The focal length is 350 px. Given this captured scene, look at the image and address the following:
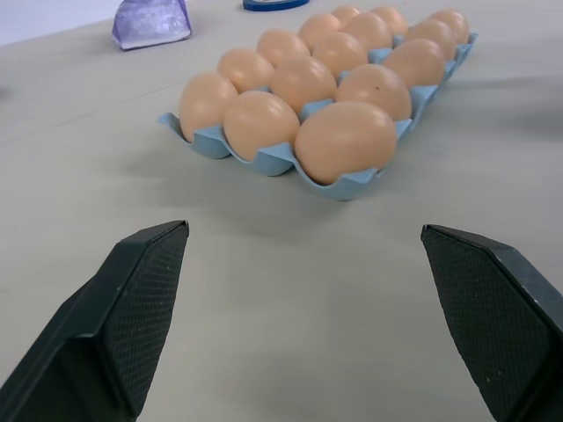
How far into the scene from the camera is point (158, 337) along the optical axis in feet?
0.26

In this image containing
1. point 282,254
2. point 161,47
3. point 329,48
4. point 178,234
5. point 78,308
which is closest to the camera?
point 78,308

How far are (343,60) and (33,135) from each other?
0.896 feet

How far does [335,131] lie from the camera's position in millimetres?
174

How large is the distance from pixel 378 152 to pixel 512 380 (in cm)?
12.8

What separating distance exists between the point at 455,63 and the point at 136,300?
0.936 ft

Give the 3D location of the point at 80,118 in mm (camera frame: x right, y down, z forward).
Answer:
(-188, -88, 321)

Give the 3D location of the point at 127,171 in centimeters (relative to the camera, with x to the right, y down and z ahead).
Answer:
(-10.8, -2.8, 24.2)

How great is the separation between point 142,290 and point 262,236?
0.381 feet

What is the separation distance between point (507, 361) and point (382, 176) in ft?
0.52

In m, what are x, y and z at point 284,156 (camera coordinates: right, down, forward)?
(0.002, -0.030, 0.187)

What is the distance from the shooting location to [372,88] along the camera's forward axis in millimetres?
198

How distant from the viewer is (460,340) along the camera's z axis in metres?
0.08

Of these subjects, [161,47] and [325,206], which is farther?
[161,47]

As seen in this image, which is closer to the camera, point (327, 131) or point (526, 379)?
point (526, 379)

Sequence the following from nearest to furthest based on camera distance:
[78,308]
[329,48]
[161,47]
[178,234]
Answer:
[78,308] → [178,234] → [329,48] → [161,47]

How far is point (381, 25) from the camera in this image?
28.1cm

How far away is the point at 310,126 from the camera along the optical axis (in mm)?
185

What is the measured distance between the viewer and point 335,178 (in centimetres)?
18.2

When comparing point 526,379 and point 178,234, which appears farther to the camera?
point 178,234

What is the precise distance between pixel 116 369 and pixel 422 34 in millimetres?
294

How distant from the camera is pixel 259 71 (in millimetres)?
218

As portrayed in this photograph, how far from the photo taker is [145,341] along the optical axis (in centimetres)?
7.1
